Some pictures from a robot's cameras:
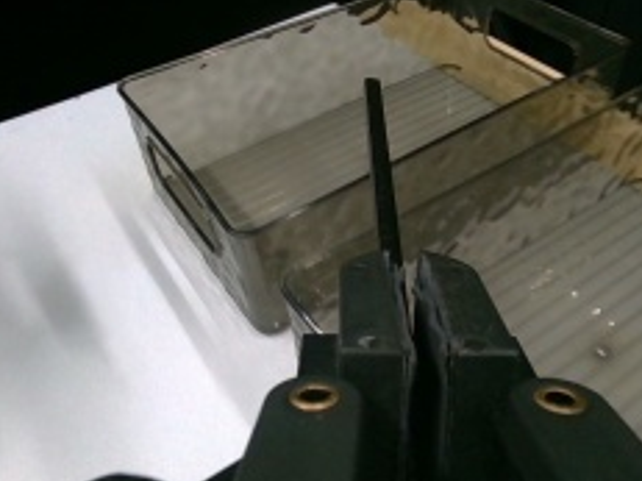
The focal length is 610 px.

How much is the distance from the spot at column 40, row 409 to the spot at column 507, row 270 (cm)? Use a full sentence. A straight line from the spot at column 40, row 409 to the spot at column 507, row 270 would be 24.9 cm long.
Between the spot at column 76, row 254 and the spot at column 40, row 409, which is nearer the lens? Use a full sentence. Measured from the camera, the closer of the spot at column 40, row 409 and the spot at column 76, row 254 is the spot at column 40, row 409.
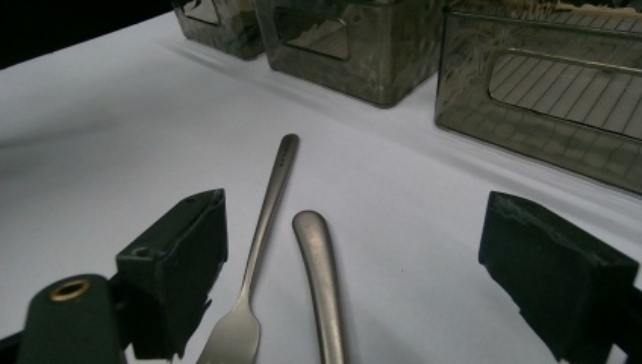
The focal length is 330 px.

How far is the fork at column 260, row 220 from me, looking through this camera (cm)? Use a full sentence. The range from the camera to the fork at column 260, row 220 is 18.7 cm.
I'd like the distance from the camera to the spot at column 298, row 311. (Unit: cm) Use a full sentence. From the viewpoint of this photo, the spot at column 298, row 311 is 14.8 cm away.
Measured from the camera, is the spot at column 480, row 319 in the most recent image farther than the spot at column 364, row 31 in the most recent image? No
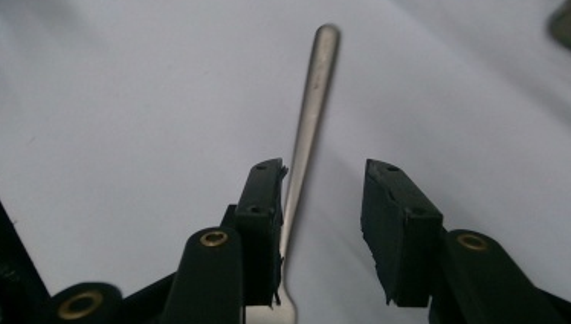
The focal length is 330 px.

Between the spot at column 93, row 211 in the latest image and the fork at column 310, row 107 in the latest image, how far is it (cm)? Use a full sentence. The spot at column 93, row 211 in the latest image lies at a distance from the fork at column 310, row 107 in the latest image of about 12.4 cm.
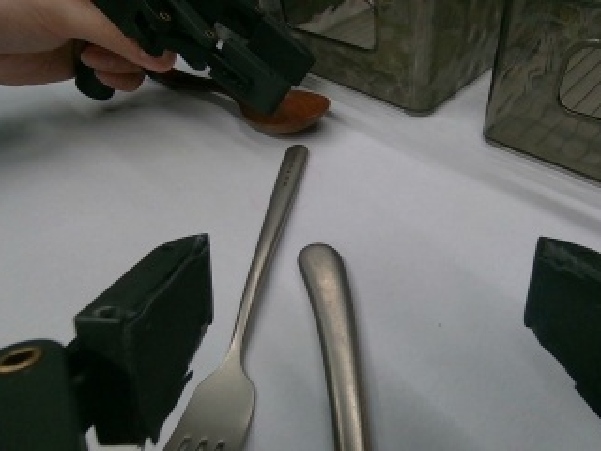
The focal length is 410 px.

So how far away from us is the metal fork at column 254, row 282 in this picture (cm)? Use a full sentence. The metal fork at column 254, row 282 is at a depth of 17.2 cm.
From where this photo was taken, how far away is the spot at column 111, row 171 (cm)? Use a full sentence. Relative to the camera, the spot at column 111, row 171 sits at a depth of 25.2 cm.
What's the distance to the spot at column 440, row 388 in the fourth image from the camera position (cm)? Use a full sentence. From where the picture was taken, the spot at column 440, row 388 in the fourth image is about 13.0 cm away.
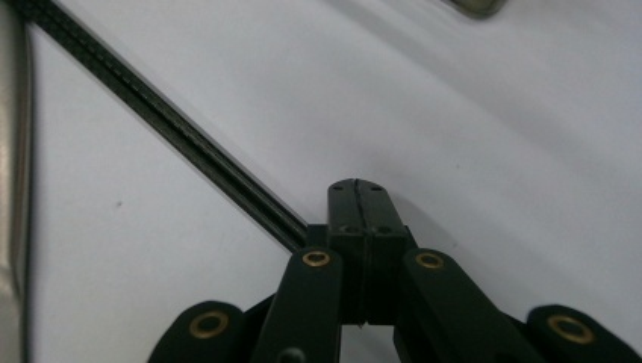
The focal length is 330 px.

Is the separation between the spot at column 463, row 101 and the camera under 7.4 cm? No
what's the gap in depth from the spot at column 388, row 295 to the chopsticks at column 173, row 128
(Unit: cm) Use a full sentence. The difference in camera distance, the chopsticks at column 173, row 128 minus the spot at column 388, row 295, is 4.4 cm.
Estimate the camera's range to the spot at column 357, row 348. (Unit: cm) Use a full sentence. In this image, the depth of the spot at column 357, row 348 is roughly 8.6 cm.
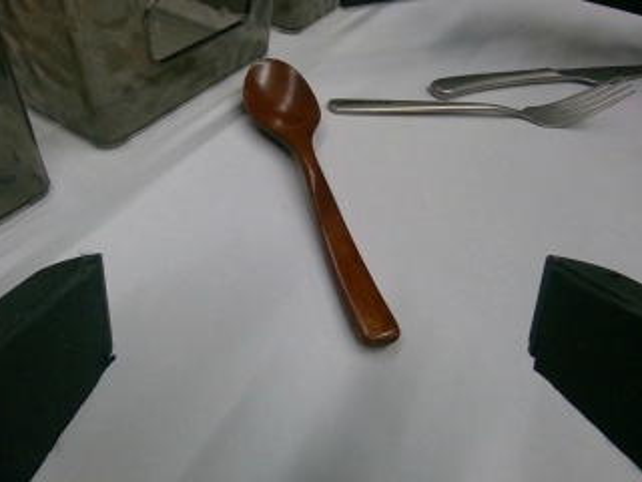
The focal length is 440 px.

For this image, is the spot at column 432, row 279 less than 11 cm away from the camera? No
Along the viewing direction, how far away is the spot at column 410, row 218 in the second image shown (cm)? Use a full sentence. From the lens, the spot at column 410, row 218 in the second image shown is about 17.5 cm away.
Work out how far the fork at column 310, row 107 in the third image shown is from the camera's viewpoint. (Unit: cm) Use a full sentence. The scene depth at the fork at column 310, row 107 in the third image shown is 16.4 cm.
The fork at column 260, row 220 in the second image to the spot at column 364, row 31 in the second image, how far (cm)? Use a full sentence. The direct distance between the fork at column 260, row 220 in the second image and the spot at column 364, row 31 in the second image works out to 14.4 cm.
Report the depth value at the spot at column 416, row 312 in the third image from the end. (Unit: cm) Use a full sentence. The distance from the camera to the spot at column 416, row 312 in the third image from the end is 15.0 cm.
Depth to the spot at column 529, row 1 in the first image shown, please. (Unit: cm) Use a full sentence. The camera is separated from the spot at column 529, row 1 in the first image shown by 39.5 cm.
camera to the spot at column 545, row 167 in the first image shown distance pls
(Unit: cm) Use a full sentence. The distance from the camera to the spot at column 545, row 167 in the first image shown is 30.3 cm.
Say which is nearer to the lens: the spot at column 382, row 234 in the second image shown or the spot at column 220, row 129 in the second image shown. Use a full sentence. Looking at the spot at column 382, row 234 in the second image shown and the spot at column 220, row 129 in the second image shown, what sits nearer the lens is the spot at column 382, row 234 in the second image shown.
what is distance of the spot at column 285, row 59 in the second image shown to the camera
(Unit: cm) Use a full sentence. The scene depth at the spot at column 285, row 59 in the second image shown is 30.7 cm.
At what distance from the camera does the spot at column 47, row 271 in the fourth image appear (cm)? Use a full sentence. The z-distance from the camera to the spot at column 47, row 271 in the fourth image is 20.1 cm.
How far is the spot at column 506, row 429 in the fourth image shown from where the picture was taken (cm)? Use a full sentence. From the lens, the spot at column 506, row 429 in the fourth image shown is about 11.8 cm away.
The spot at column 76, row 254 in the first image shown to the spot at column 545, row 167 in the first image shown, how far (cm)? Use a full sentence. A straight line from the spot at column 76, row 254 in the first image shown to the spot at column 545, row 167 in the first image shown would be 27.2 cm long.
